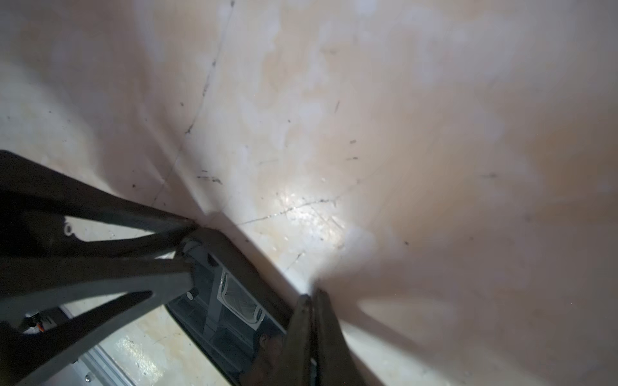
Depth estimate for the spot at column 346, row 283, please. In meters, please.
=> 0.092 m.
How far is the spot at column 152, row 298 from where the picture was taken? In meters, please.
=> 0.095 m.
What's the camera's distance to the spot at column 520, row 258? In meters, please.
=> 0.064 m.
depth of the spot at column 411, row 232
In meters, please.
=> 0.075 m.
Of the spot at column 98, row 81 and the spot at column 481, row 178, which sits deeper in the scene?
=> The spot at column 98, row 81.
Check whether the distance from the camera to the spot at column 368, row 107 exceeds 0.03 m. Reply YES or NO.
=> YES.
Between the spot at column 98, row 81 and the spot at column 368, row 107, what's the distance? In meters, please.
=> 0.152 m.
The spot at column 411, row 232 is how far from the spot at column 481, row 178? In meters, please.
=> 0.026 m.
